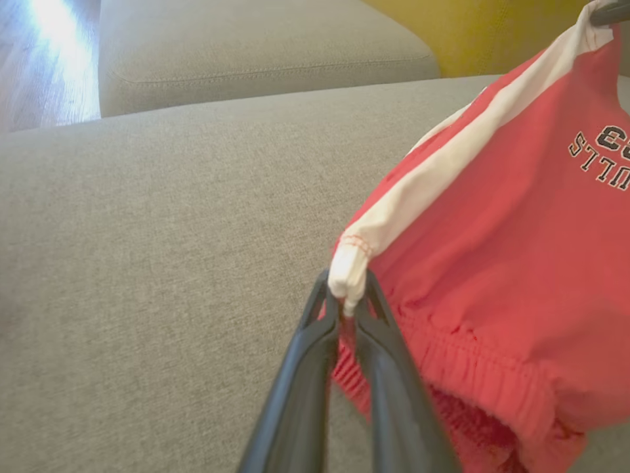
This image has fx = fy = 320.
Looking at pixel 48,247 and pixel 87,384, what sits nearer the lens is pixel 87,384.
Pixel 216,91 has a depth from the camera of 0.457 m.
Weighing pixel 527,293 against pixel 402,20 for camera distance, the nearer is pixel 527,293.
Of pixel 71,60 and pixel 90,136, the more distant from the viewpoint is pixel 71,60.
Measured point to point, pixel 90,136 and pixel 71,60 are 1.440 m apart.
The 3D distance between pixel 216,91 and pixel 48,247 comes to 0.346 m.
